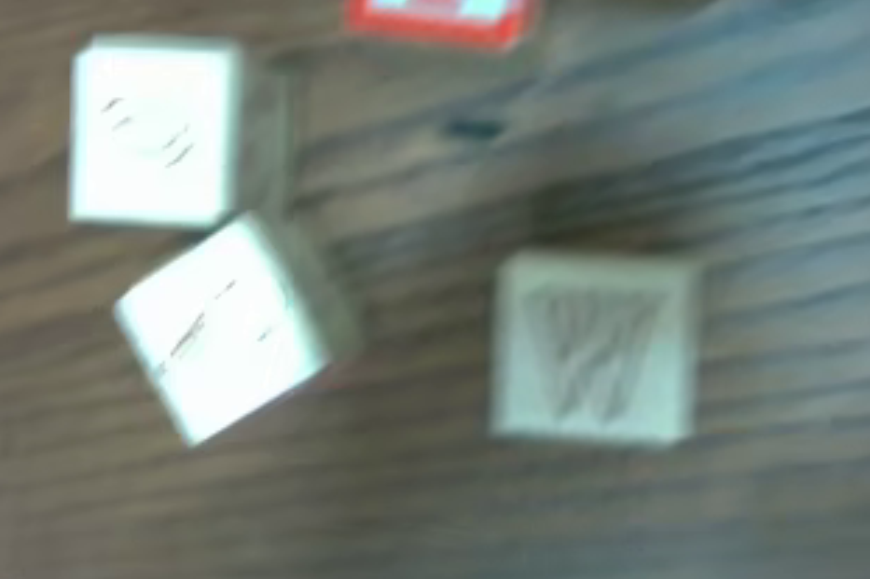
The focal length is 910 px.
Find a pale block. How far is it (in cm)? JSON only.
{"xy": [183, 104], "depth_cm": 15.9}
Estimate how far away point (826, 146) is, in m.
0.165
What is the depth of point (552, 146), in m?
0.175
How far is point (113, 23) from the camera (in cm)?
19.4
